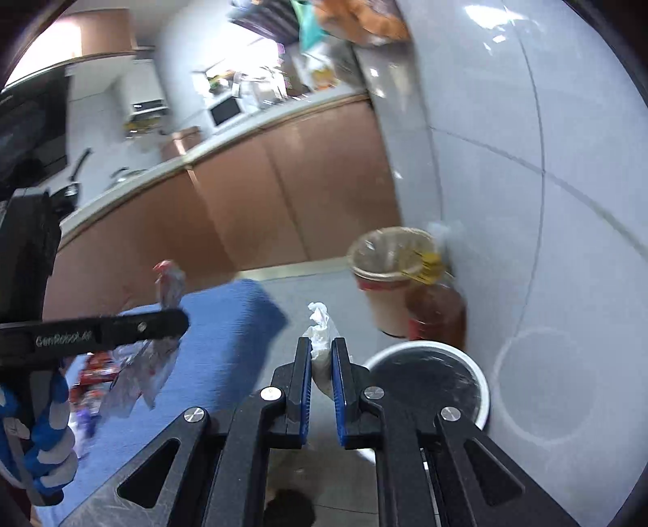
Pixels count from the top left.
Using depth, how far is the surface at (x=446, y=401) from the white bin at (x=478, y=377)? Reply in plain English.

In the real scene, the surface at (x=446, y=401) and the white bin at (x=478, y=377) are separated by 4 inches, point to point.

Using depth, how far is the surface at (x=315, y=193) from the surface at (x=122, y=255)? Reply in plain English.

In the real scene, the surface at (x=315, y=193) and the surface at (x=122, y=255) are separated by 32 inches, point to point.

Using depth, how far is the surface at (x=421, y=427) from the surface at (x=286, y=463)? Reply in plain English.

In the real scene, the surface at (x=421, y=427) and the surface at (x=286, y=463) are separated by 25 inches, point to point.

